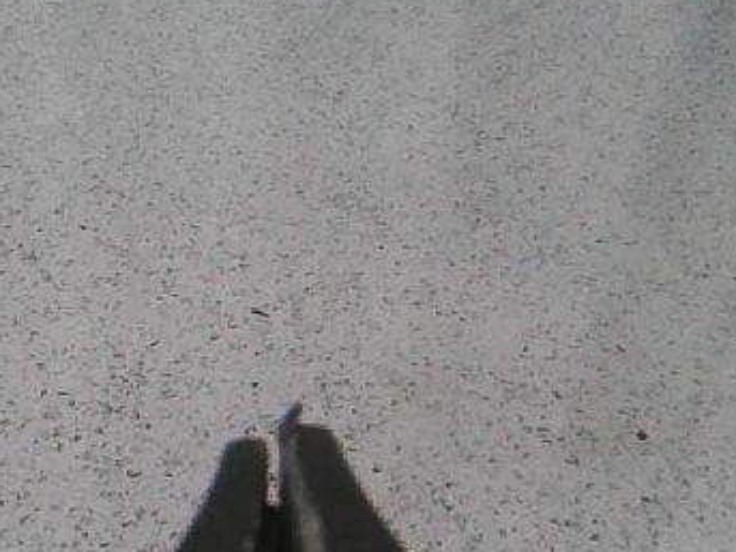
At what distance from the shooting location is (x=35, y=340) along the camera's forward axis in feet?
1.111

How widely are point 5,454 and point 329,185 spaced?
171 mm

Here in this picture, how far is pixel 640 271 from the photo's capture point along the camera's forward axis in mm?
397

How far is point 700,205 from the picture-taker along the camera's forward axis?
1.420ft

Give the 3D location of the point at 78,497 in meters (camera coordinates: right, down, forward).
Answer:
(-0.082, 0.062, 0.296)

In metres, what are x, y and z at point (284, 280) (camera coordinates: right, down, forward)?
(-0.030, 0.002, 0.374)

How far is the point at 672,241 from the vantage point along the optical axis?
414 mm

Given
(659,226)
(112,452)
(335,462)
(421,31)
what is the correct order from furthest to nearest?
(421,31), (659,226), (112,452), (335,462)

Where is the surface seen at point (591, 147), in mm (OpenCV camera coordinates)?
(94, -55, 459)

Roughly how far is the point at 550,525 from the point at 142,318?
14.4cm

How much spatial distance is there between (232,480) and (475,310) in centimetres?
27.6

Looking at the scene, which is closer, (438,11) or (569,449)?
(569,449)

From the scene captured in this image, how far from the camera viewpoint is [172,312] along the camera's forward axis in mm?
356

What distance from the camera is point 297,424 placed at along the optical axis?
296 mm

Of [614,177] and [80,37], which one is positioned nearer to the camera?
[614,177]

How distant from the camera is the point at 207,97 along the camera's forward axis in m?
0.462

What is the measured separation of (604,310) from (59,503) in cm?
19.6

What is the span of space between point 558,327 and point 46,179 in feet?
0.663

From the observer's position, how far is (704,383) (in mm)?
357

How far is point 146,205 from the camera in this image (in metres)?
0.399

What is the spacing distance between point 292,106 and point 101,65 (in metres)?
0.093

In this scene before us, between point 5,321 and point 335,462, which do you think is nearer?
point 335,462

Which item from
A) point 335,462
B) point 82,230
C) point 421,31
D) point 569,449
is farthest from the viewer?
point 421,31
